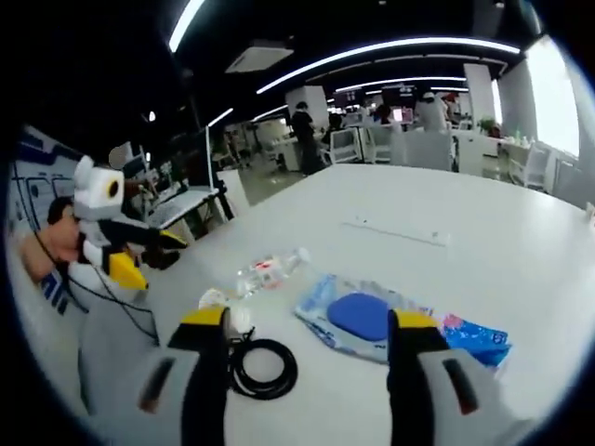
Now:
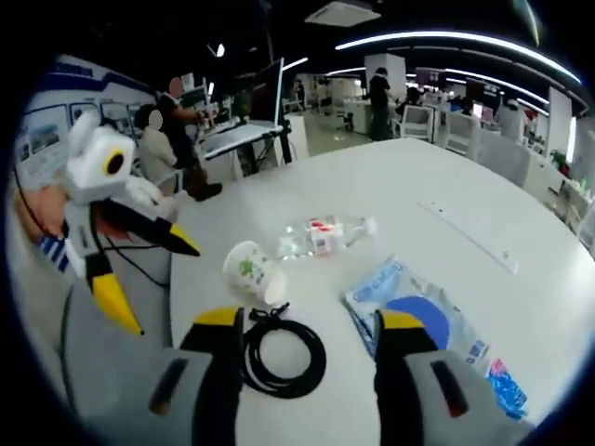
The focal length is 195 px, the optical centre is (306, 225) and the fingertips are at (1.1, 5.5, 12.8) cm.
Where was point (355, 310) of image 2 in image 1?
[305, 318]
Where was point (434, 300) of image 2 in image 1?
[369, 291]
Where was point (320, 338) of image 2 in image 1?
[287, 347]
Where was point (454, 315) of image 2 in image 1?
[390, 297]
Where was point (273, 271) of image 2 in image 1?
[237, 307]
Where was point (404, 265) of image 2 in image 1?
[336, 274]
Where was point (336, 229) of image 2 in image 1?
[274, 263]
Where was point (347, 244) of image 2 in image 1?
[287, 273]
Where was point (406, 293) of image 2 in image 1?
[344, 293]
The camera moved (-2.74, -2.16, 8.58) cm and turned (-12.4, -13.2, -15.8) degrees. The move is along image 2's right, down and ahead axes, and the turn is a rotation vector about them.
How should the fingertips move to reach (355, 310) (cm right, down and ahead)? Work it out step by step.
Match in image 1: (305, 318)
Lens distortion: small
Corrected for the turn = (305, 318) rotated by (12.4, 13.2, 15.8) degrees = (330, 274)
Shift in y = 274 - 310 = -36 px
Pixels from centre = 274 - 225 = 49 px
Depth = (focal length * move down - pixels from centre * move ahead) / shift = (195 * (-2.16) - 49 * 8.58) / (-36) = (-421.2 - 420.42) / (-36) = -841.62 / (-36) = 23.4 cm
Right of the camera: about 6.5 cm
Down from the camera: about 11.2 cm
Offset = (right, down, depth) - fingertips = (6.5, 11.2, 23.4) - (1.1, 5.5, 12.8) = (5.4, 5.7, 10.6) cm
Between the fingers? no
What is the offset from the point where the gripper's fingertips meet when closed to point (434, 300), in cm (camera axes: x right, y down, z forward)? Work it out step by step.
Match in image 1: (369, 291)
Lens distortion: too large to triangulate
Depth: about 21.4 cm
Right of the camera: about 17.9 cm
Down from the camera: about 10.5 cm
Offset = (right, down, depth) - fingertips = (17.9, 10.5, 21.4) - (1.1, 5.5, 12.8) = (16.8, 5.0, 8.6) cm
Between the fingers? no
